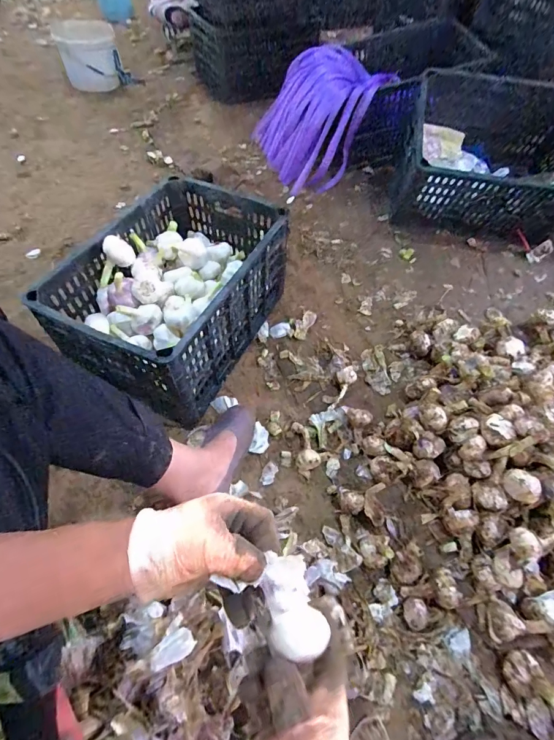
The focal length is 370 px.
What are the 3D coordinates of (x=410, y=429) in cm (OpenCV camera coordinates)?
(23.5, 10.4, 64.6)

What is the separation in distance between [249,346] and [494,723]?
0.730m

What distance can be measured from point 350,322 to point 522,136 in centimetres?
86.0

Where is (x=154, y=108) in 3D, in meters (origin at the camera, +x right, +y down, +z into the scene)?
(-0.498, -1.063, 1.501)

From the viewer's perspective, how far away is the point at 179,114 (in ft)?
4.951

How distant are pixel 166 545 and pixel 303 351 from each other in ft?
2.031

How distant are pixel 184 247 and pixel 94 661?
2.269 ft

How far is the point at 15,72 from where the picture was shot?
1.686 metres

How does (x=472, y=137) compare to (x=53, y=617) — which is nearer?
(x=53, y=617)

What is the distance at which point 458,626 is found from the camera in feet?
1.858

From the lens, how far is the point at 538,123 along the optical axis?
1.106 meters

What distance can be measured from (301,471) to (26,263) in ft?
2.968

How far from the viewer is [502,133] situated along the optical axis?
3.731 feet

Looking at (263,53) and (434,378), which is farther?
(263,53)

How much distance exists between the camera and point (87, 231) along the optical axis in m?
1.046

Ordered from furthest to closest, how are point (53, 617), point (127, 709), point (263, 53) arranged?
point (263, 53), point (127, 709), point (53, 617)

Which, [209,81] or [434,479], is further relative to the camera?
[209,81]

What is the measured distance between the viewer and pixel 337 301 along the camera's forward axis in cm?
93.8

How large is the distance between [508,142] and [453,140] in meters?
0.221

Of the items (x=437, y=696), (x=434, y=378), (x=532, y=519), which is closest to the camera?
(x=437, y=696)

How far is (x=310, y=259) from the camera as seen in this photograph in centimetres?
104.7

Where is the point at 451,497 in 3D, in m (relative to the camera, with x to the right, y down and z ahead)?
(0.295, 0.214, 0.620)

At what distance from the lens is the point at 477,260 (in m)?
1.035
